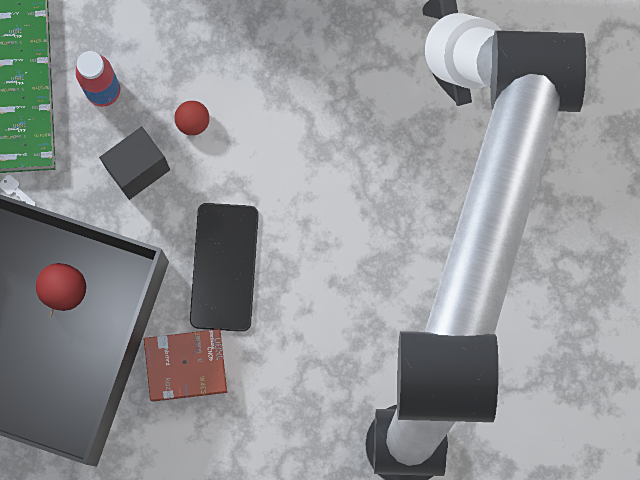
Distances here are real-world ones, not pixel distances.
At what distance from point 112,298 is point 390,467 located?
405 millimetres

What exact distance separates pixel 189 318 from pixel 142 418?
132mm

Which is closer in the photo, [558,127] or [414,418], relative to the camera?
[414,418]

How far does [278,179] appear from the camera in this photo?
234.5cm

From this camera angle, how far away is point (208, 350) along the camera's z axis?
7.503 ft

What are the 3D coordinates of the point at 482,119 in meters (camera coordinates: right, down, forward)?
(0.199, -0.147, 2.356)

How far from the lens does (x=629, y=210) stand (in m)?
2.342

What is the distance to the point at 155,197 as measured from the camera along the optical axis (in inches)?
92.19

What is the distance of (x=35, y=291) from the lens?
7.619 ft

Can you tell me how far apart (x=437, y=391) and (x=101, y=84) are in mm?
823

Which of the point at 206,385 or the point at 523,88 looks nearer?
the point at 523,88

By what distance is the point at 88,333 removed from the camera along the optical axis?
7.597 ft

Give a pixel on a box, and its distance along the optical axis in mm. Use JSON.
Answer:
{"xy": [185, 365], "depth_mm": 2284}

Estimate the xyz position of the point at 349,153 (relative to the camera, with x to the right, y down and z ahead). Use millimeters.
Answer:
(36, -105, 2350)

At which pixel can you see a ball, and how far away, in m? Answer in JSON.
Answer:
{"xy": [192, 118], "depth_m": 2.312}

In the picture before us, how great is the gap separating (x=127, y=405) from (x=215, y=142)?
33.6 cm

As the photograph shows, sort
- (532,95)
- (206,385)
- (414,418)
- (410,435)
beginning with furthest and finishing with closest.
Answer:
1. (206,385)
2. (410,435)
3. (532,95)
4. (414,418)

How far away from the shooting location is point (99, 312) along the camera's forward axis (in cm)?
231.9

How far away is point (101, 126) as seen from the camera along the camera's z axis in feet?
7.721
